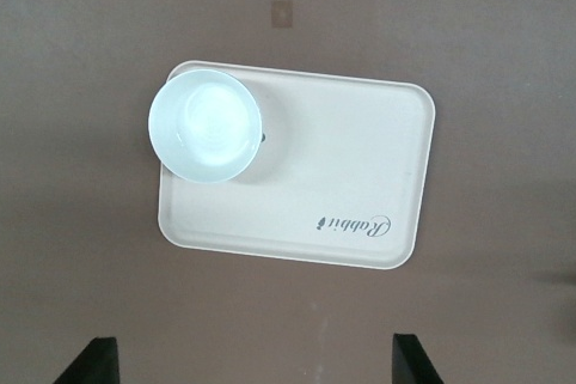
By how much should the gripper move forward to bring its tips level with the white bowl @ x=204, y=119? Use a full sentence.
The forward distance from the fingertips along the approach axis to the white bowl @ x=204, y=119 is 0.365m.

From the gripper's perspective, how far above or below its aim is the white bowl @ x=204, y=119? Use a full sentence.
For the arm to point straight at the white bowl @ x=204, y=119, its up/down shift in the gripper's own frame is 0.087m up.

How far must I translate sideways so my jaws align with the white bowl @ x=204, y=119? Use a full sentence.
The lateral shift required before the jaws line up with the white bowl @ x=204, y=119 is 0.082m left.

